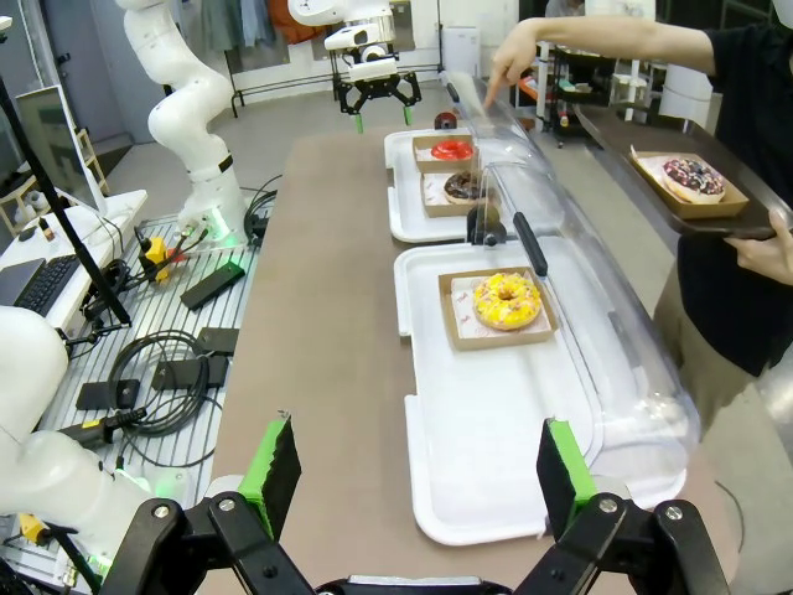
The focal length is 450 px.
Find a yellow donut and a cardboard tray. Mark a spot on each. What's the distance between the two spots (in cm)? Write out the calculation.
Yellow donut: pixel (508, 304), depth ≈ 59.9 cm
Cardboard tray: pixel (543, 327), depth ≈ 58.3 cm
Gap across the image ≈ 5.5 cm
Depth gap = 59.9 - 58.3 = 1.6 cm
Straight-line distance = √(gap across the image² + depth gap²) = √(5.5² + 1.6²) = 5.7 cm
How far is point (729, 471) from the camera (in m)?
1.199
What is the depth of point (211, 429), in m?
0.700
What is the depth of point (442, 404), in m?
0.526
